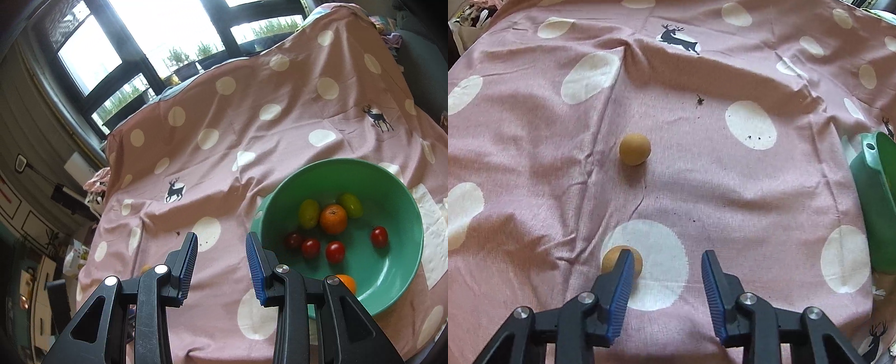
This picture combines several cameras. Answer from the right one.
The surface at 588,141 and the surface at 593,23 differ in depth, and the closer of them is the surface at 588,141.
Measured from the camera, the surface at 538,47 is two hundred nineteen millimetres away.
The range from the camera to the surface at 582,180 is one hundred thirty-nine millimetres.
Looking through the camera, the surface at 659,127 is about two hundred nine millimetres away.
